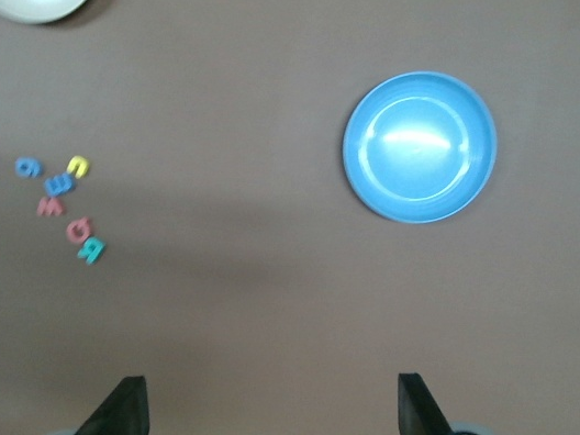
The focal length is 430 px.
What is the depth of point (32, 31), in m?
0.587
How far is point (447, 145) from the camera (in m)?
0.577
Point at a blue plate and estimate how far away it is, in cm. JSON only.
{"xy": [421, 141], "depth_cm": 57.9}
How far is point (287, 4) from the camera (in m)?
0.565
